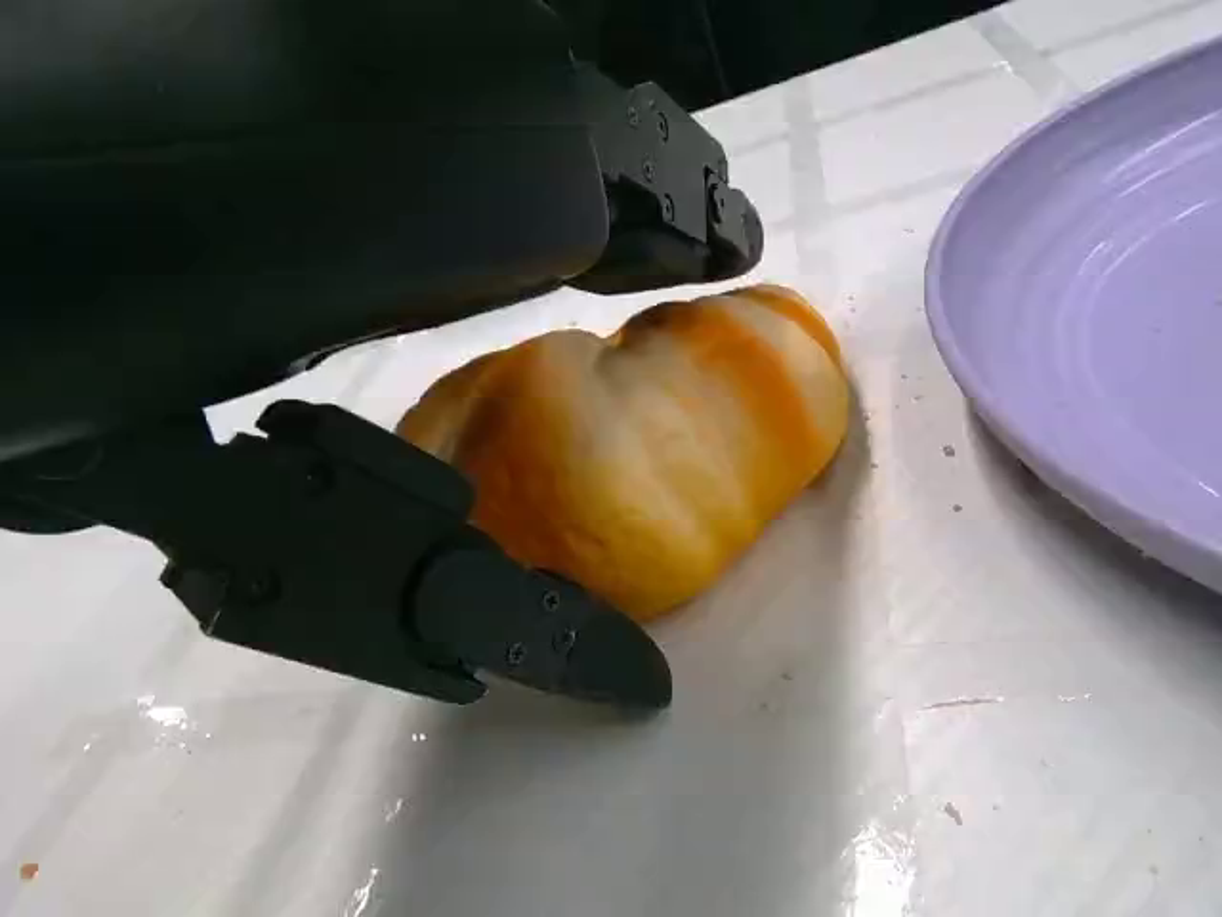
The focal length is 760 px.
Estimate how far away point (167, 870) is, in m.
0.146
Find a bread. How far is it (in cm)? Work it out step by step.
Pixel: (640, 444)
Endpoints: (561, 331), (762, 532)
Apparent size = √((762 - 561)² + (532 - 331)²) = 284 px
Actual size ≈ 5.4 cm
Distance = focal length × actual size / apparent size = 760 × 5.4 / 284 = 14.5 cm
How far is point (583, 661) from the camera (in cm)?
11.1
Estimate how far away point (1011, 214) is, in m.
0.176
